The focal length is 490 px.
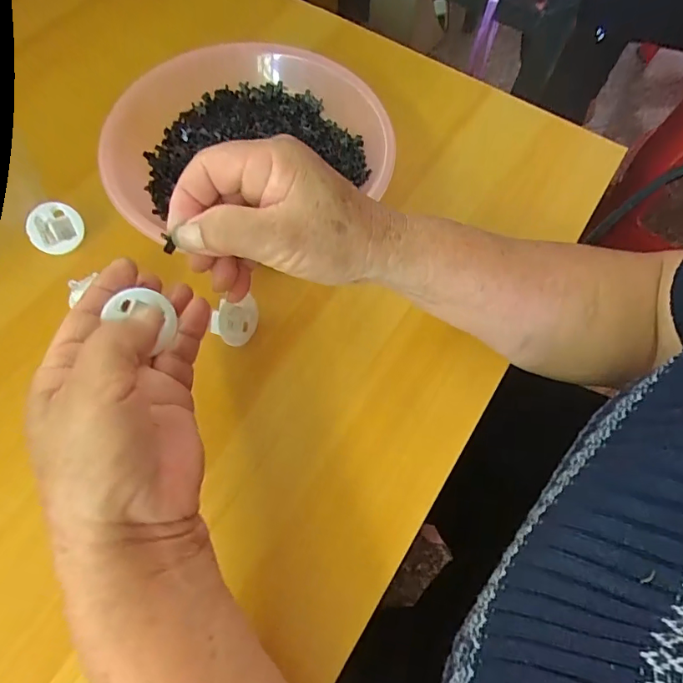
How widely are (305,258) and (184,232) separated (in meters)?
0.057

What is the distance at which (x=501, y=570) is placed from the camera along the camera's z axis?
18.1cm

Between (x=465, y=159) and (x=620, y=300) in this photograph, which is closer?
(x=620, y=300)

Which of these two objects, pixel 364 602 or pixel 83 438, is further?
pixel 364 602

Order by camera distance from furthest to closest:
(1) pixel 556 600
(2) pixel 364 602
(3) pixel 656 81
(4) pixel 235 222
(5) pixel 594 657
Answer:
(3) pixel 656 81
(2) pixel 364 602
(4) pixel 235 222
(1) pixel 556 600
(5) pixel 594 657

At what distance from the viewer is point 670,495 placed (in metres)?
0.153

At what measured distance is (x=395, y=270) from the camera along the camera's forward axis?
0.795 ft

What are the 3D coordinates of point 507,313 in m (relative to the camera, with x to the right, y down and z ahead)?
(0.090, -0.015, 0.264)

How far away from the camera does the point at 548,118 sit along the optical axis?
0.392m

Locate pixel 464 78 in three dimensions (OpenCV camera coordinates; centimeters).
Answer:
(10.3, -22.1, 40.6)

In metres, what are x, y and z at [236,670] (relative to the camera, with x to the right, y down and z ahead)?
(-0.039, 0.122, 0.180)

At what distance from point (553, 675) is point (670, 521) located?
5.9 cm

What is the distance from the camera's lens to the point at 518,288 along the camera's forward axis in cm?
25.6

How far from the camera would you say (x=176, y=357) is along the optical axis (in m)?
0.233

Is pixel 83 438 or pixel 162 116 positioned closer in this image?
pixel 83 438

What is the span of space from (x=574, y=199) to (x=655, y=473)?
31.8 centimetres

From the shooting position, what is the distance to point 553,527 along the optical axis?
17.5 cm

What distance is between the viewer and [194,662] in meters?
0.173

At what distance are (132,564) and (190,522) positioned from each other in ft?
0.092

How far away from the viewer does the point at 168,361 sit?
9.13 inches

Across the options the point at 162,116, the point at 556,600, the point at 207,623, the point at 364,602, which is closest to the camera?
the point at 556,600

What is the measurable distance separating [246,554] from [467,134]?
1.154ft

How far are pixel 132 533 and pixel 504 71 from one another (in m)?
0.689
